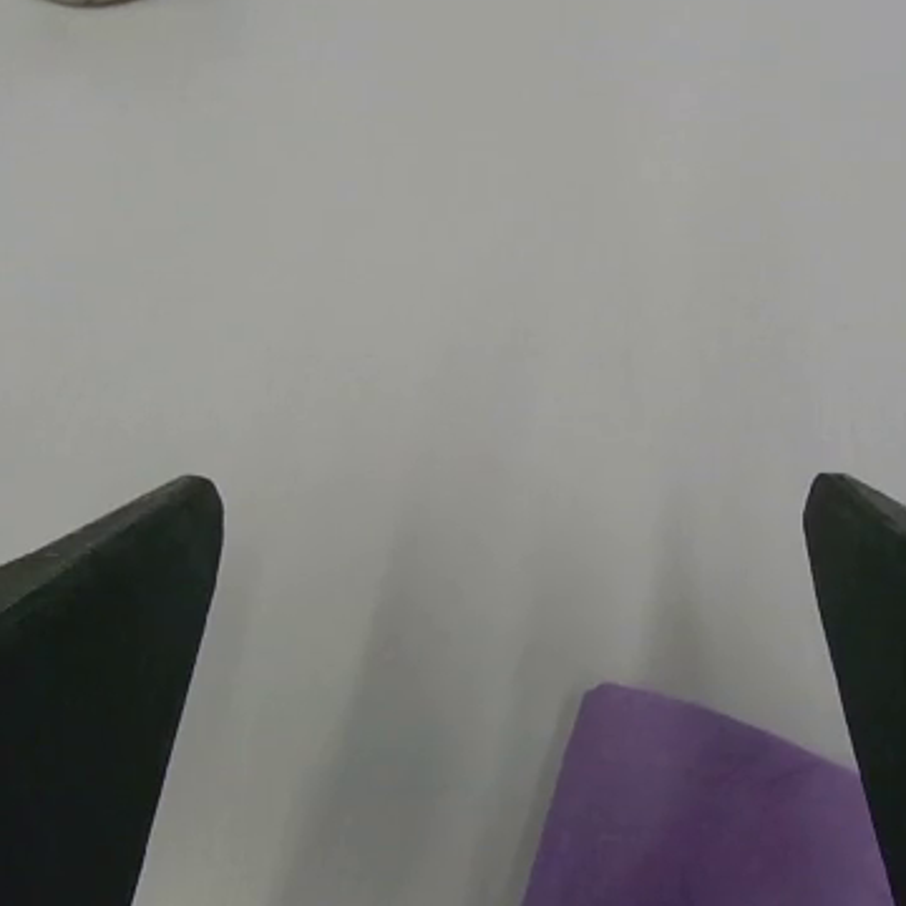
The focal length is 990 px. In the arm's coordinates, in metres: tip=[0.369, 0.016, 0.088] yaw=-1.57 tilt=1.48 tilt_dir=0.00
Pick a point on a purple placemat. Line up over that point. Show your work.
Purple placemat: pixel (703, 839)
Spot straight below the gripper: (517, 663)
Offset right in the picture ≈ 0.035 m
Offset up in the picture ≈ -0.036 m
Picture right, in the arm's axes = (cos(yaw), sin(yaw)) = (cos(-1.57), sin(-1.57)) = (0.001, -1.000)
Picture up, in the arm's axes = (-sin(yaw), cos(yaw)) = (1.000, 0.001)
Move = offset right · picture right + offset up · picture up = 0.035 · (0.001, -1.000) + (-0.036) · (1.000, 0.001) = (-0.036, -0.035) m
Target = tip + move = (0.369, 0.016) + (-0.036, -0.035) = (0.333, -0.019) m
Length of the move = √((-0.036)² + (-0.035)²) = 0.050 m
Lined up already (within 0.02 m)? 0.050 ≥ 0.02, so no
